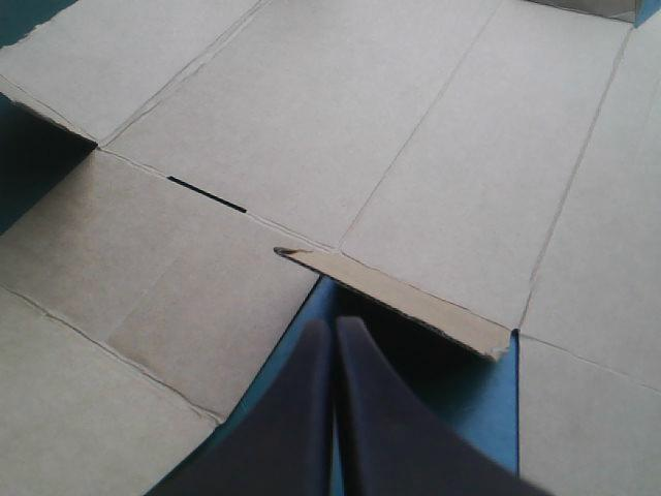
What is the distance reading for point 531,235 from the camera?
27.9 cm

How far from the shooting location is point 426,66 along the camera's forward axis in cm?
37.2

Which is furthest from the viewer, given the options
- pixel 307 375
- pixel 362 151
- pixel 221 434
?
pixel 362 151

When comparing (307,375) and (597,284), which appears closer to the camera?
(307,375)

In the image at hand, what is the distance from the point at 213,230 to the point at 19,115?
0.192 metres

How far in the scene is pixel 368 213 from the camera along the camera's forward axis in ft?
0.972

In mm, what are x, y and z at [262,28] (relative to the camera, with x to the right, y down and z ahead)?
(-52, -158, 417)

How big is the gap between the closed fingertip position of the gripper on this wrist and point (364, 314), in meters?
0.143

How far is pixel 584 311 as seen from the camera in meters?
0.251

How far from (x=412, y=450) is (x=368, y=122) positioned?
29.2 cm

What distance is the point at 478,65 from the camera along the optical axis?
1.210 ft

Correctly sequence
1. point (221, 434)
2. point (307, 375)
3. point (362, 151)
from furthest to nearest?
point (362, 151), point (221, 434), point (307, 375)

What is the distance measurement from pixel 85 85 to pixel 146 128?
77 millimetres

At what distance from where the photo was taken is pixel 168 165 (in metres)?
0.332

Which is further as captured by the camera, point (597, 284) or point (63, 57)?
point (63, 57)

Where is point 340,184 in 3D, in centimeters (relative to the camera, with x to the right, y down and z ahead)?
(0.8, -2.3, 31.1)

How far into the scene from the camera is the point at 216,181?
1.053ft

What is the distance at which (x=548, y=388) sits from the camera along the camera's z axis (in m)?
0.231

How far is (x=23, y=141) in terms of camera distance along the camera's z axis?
356mm

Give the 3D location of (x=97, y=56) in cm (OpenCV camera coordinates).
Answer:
(-18.2, -13.2, 40.9)

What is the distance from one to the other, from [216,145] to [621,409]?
10.52 inches

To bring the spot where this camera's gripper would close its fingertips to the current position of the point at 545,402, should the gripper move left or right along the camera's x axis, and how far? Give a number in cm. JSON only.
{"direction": "right", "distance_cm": 9.5}

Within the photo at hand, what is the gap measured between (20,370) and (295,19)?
318 millimetres

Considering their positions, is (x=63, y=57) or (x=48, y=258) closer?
(x=48, y=258)

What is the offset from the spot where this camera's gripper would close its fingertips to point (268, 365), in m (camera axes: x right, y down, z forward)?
(-0.030, 0.038, 0.128)

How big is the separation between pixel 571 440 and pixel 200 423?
0.161 meters

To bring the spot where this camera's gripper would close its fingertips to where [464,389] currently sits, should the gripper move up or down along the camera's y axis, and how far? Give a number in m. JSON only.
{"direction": "down", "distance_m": 0.045}
